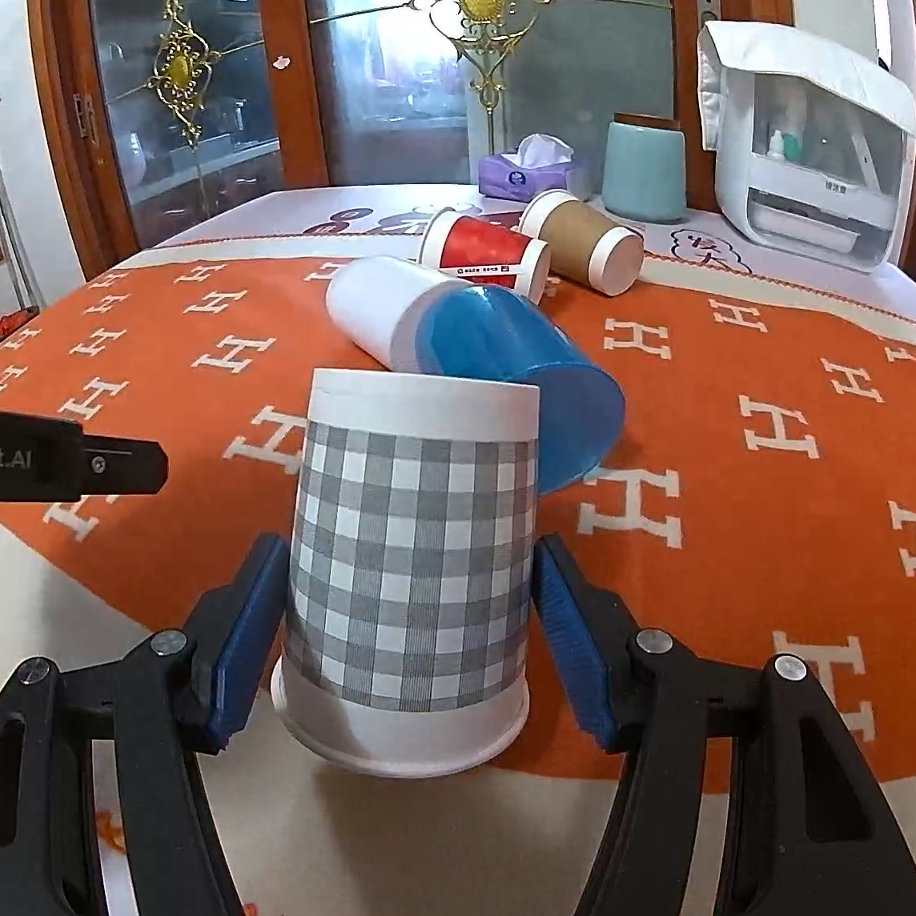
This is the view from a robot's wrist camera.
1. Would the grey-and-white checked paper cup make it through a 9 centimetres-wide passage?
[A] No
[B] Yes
B
